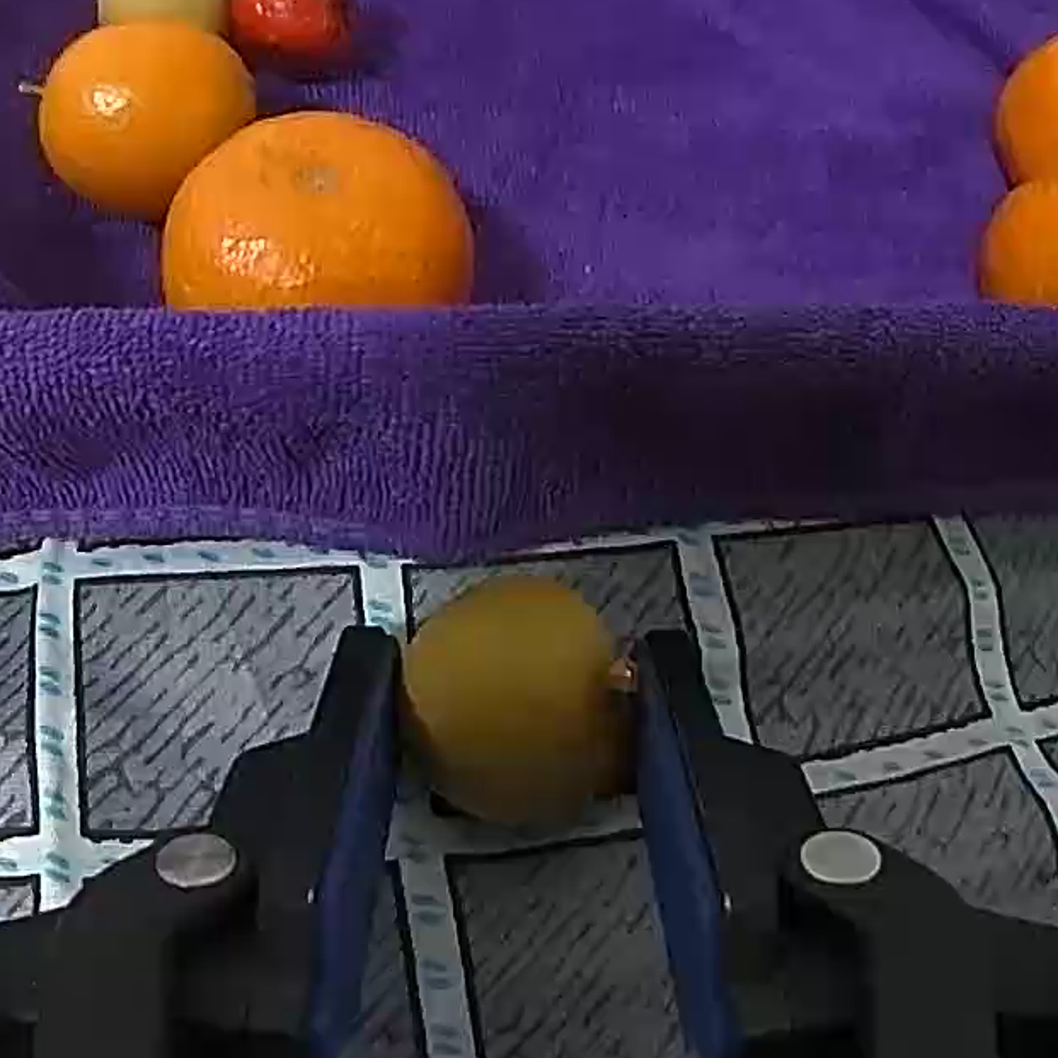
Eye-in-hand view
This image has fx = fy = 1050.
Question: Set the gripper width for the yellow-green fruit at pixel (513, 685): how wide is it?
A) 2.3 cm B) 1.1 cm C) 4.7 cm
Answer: A

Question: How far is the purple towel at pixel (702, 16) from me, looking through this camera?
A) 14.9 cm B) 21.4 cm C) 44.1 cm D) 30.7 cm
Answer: B

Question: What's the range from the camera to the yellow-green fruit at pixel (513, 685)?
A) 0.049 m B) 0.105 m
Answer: B

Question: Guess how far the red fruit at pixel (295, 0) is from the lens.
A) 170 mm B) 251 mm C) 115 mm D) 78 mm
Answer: A

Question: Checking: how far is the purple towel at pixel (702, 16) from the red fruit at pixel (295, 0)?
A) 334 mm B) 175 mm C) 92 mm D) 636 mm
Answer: C

